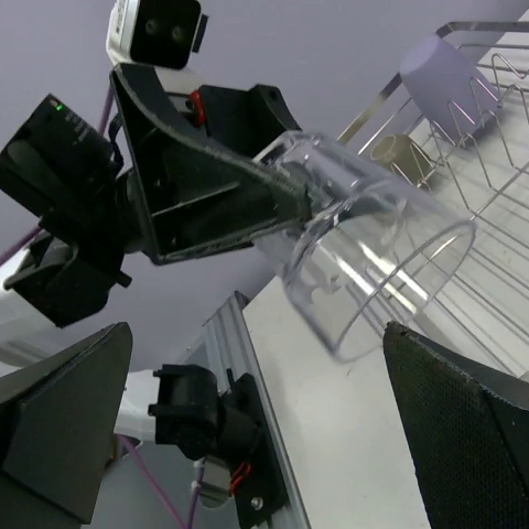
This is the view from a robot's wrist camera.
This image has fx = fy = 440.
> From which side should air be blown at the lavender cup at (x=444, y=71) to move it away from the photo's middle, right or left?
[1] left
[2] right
1
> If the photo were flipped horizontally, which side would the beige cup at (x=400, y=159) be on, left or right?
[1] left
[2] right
1
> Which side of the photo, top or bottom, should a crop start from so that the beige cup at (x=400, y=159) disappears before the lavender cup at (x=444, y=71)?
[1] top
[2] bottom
2
